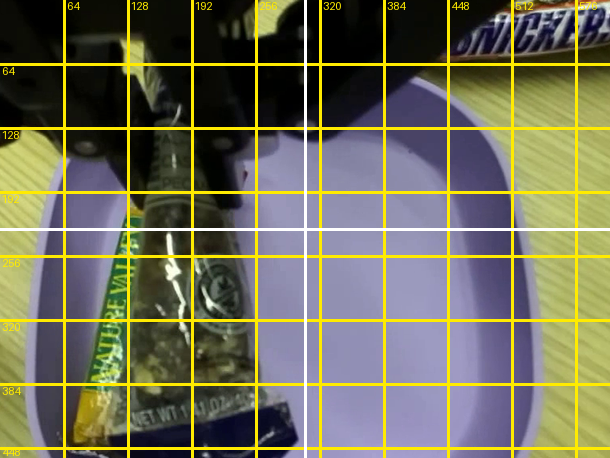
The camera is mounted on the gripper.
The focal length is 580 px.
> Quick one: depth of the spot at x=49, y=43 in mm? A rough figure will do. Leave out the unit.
89
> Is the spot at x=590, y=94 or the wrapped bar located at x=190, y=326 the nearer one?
wrapped bar located at x=190, y=326
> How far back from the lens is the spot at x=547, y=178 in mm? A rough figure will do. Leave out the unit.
261
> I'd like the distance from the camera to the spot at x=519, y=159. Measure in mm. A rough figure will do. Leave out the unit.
264
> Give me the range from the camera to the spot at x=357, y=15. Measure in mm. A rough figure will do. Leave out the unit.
104
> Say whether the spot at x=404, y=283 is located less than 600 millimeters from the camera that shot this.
Yep.
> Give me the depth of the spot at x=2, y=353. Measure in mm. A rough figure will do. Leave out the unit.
237
